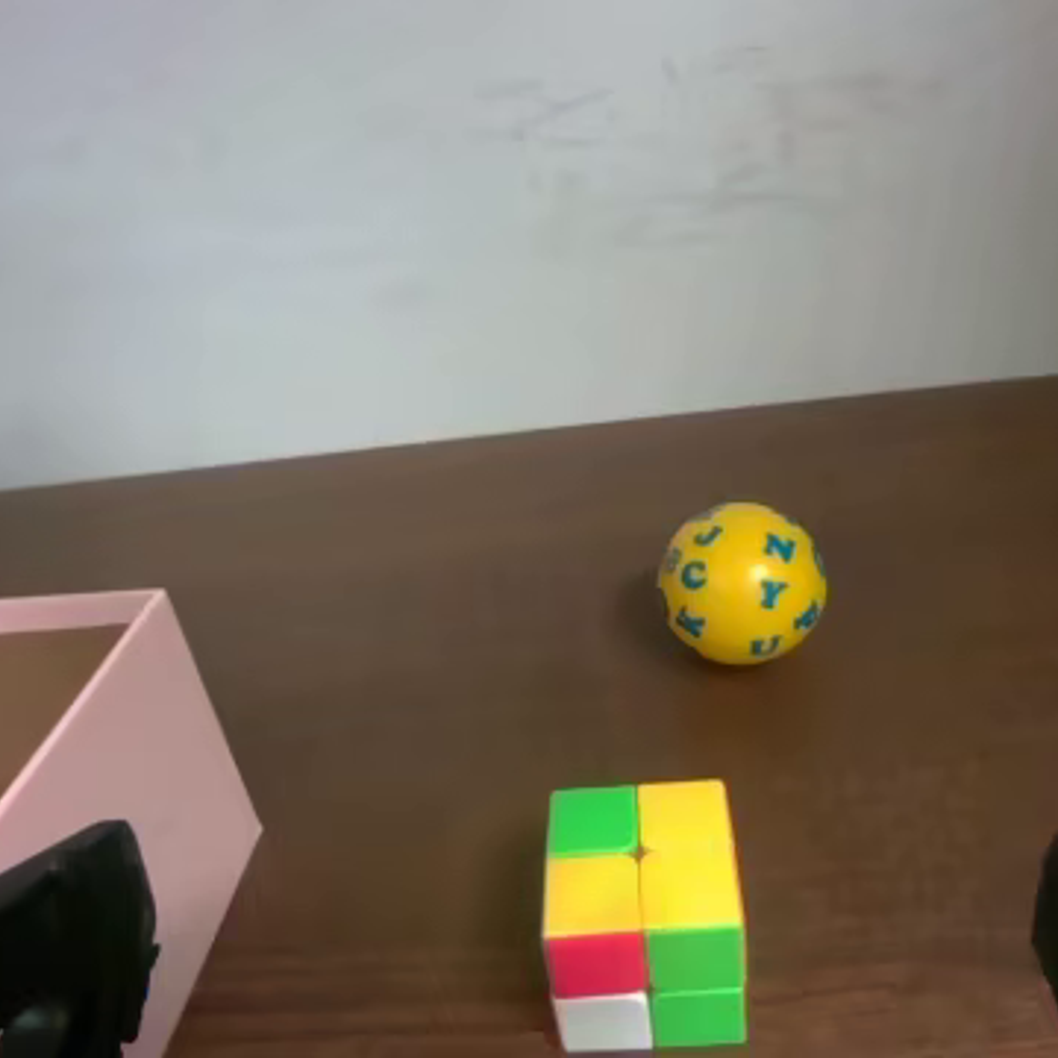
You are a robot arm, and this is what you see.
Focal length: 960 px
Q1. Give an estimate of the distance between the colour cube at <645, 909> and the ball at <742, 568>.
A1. 0.151 meters

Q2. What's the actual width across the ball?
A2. 0.063 meters

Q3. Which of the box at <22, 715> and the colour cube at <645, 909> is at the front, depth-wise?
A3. the colour cube

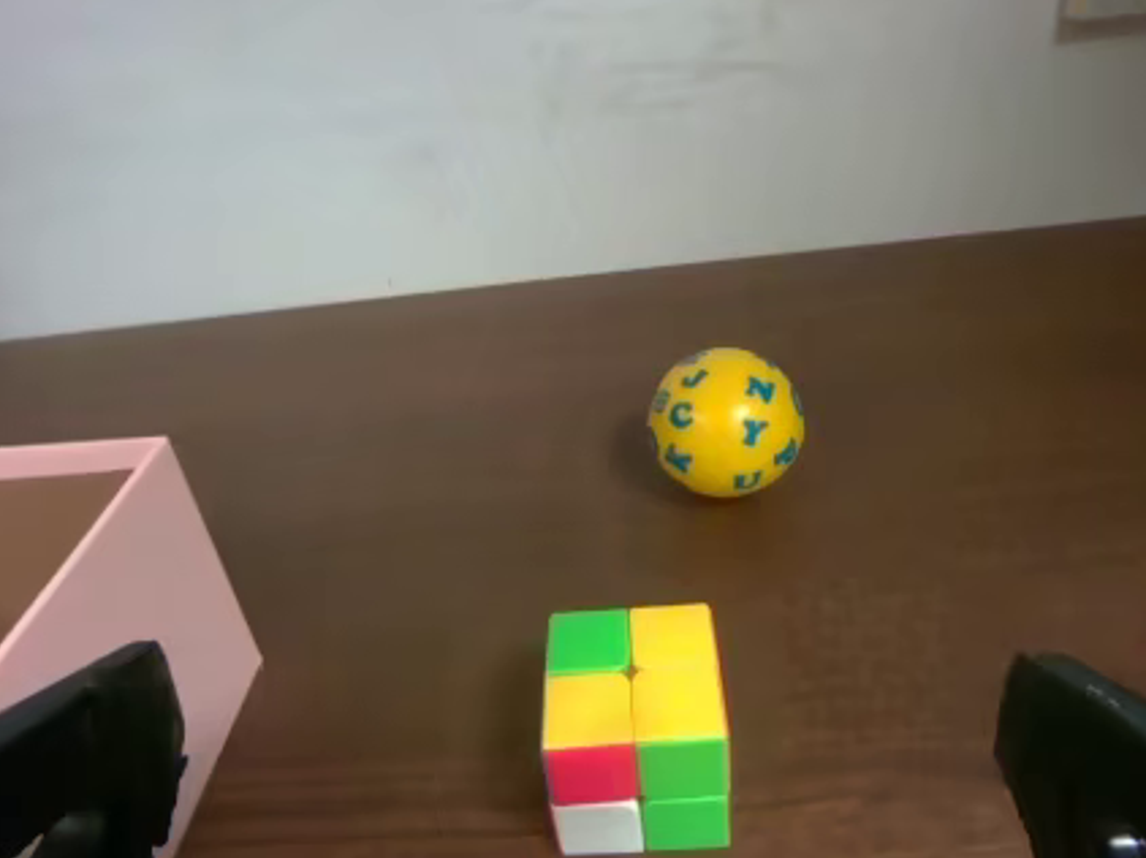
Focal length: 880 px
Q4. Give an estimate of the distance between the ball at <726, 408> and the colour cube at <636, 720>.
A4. 0.151 meters

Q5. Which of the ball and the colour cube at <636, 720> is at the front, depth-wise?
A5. the colour cube

